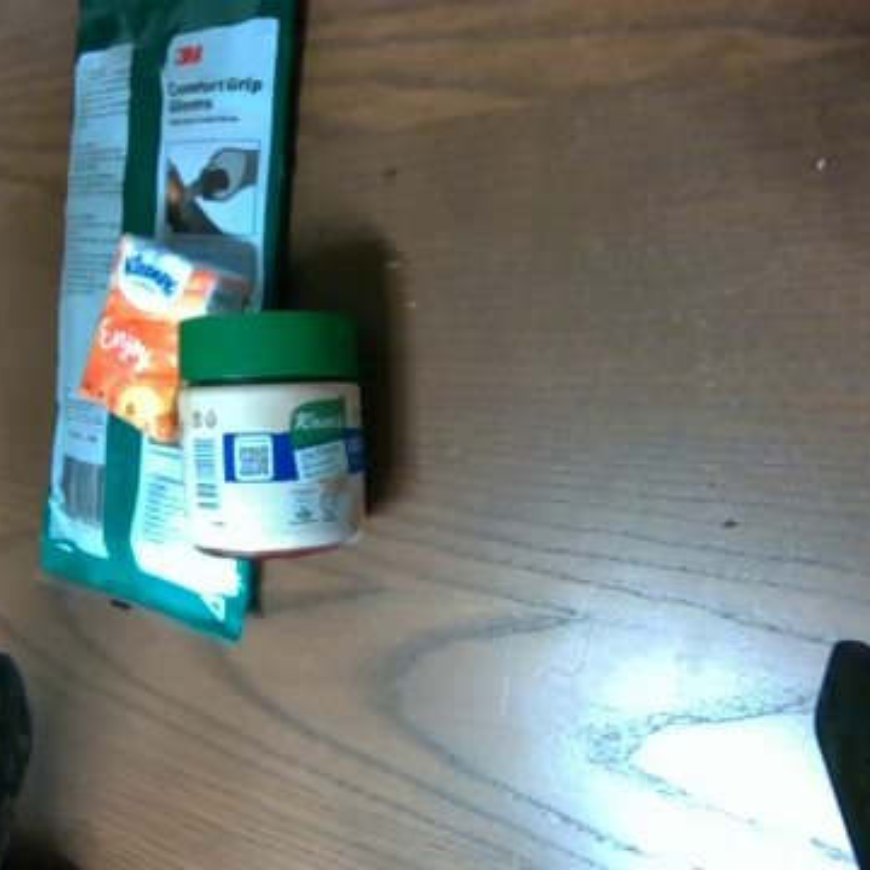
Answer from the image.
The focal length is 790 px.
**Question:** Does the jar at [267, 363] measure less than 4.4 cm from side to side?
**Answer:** No.

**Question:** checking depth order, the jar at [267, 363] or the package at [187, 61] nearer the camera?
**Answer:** The jar.

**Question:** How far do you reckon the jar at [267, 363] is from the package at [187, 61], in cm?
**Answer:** 16.0 cm.

